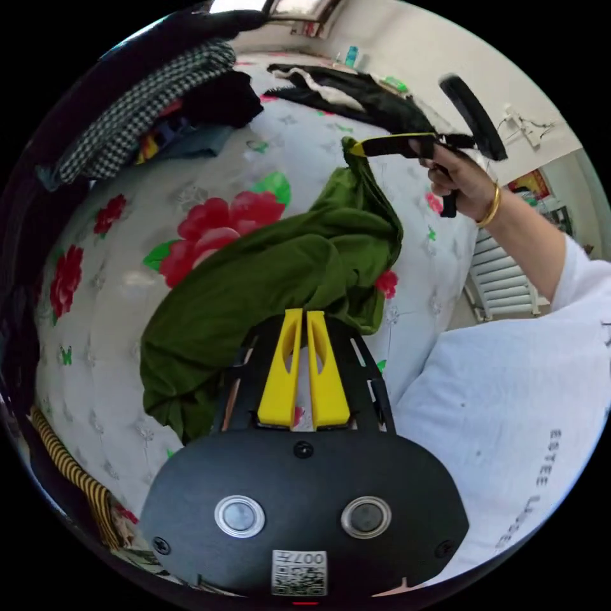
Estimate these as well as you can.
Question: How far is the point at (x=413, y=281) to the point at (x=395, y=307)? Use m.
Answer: 0.06 m

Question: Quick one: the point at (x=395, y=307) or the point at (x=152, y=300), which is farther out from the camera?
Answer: the point at (x=395, y=307)

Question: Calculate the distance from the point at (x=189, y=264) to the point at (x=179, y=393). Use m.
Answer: 0.15 m

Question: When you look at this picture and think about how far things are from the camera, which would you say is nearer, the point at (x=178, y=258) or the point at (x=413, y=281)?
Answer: the point at (x=178, y=258)

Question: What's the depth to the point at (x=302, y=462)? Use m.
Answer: 0.04 m

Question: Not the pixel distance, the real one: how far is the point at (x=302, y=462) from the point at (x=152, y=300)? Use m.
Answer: 0.22 m

